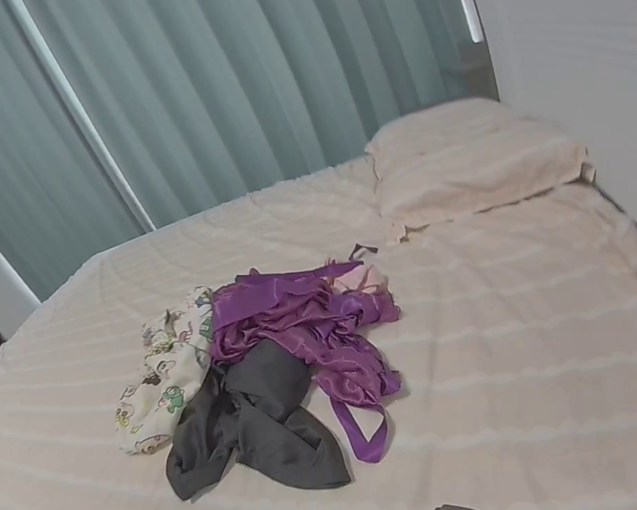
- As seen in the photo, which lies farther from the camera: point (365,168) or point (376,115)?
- My answer is point (376,115).
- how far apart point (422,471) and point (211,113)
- Close to 1.684 meters.
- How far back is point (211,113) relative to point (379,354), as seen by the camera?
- 1.174 meters more distance.
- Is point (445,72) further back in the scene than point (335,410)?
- Yes.
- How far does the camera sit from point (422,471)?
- Point (422,471) sits about 0.308 meters away.
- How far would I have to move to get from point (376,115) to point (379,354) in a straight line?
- Somewhere around 1.341 meters.
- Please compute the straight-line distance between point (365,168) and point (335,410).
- It's about 0.864 meters.
